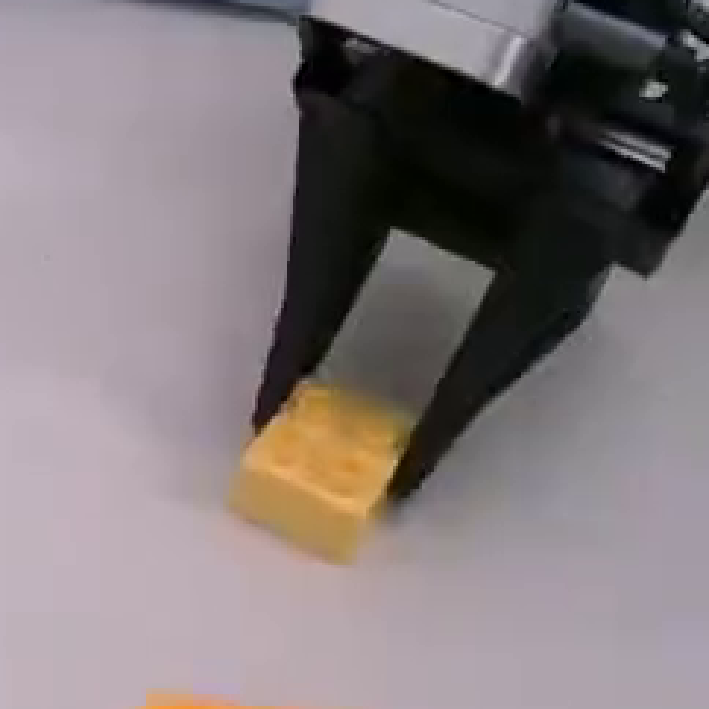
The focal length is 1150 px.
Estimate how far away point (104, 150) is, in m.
0.38
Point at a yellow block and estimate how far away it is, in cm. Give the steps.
Pixel: (320, 464)
Edges: (283, 538), (355, 394)
Size in the image = √((355 - 283)² + (538 - 394)²) = 161 px
Physical size ≈ 3.9 cm
Distance = focal length × physical size / size in the image = 1150 × 3.9 / 161 = 27.9 cm
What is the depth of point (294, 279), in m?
0.27
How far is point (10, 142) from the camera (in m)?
0.38
